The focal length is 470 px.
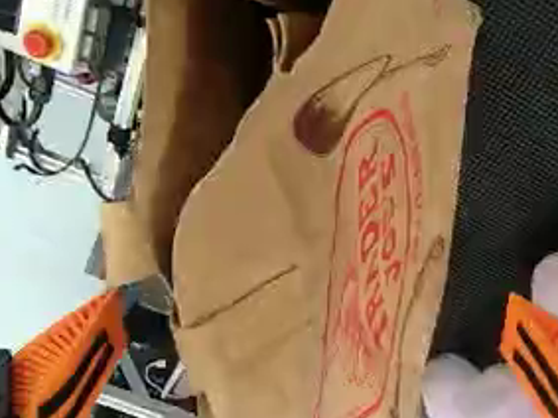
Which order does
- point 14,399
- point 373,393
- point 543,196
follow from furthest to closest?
1. point 543,196
2. point 373,393
3. point 14,399

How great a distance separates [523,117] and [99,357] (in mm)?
377

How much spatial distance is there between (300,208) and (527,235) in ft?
1.173

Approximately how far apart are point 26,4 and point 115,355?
1.666 feet

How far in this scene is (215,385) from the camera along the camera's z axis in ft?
0.452

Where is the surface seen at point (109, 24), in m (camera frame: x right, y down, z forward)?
(-0.200, -0.217, 0.572)

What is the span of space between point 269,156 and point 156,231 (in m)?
0.038

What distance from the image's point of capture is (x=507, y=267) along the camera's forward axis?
447mm

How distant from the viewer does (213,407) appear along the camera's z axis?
0.456 feet

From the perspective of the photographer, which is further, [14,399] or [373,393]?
[373,393]

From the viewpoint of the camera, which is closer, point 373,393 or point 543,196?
point 373,393

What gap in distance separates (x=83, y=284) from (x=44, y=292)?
11.7 centimetres

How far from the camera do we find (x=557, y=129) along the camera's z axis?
1.279 ft

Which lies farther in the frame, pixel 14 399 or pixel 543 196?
pixel 543 196

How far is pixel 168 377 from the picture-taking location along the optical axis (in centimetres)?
83.2

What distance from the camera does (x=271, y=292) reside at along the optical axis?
0.492ft

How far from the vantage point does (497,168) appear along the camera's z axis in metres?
0.412

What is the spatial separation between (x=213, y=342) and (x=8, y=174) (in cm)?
126.5

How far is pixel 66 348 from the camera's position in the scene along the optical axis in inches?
5.77

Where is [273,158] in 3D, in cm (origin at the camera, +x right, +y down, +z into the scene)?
(-0.2, -1.4, 14.0)

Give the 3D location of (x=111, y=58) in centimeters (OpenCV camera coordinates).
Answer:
(-21.0, -18.9, 60.9)

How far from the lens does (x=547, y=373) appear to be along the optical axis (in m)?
0.142

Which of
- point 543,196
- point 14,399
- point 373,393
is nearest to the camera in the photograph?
point 14,399
